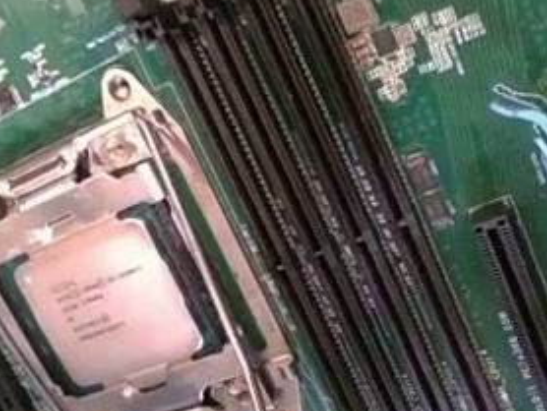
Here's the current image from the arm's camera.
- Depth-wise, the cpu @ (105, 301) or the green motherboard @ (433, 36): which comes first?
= green motherboard
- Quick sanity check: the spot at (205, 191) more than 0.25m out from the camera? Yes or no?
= No
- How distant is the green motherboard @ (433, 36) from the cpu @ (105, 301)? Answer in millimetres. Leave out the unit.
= 102
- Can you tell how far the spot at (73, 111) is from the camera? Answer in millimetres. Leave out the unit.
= 192
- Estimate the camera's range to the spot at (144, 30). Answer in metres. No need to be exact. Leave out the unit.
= 0.17
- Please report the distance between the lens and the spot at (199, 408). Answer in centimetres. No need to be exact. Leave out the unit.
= 20
